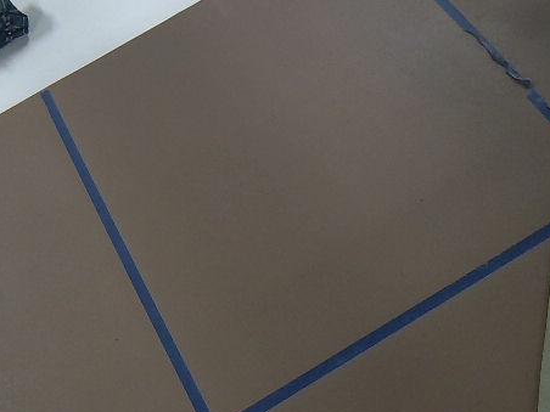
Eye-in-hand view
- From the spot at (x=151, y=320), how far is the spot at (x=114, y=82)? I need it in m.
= 0.262
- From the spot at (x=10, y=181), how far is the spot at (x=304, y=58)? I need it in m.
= 0.327
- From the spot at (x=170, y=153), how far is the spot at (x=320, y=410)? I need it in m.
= 0.279
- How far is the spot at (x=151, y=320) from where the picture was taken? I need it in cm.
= 50.1
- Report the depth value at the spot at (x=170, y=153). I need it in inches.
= 22.1
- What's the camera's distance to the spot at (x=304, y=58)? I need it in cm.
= 58.3
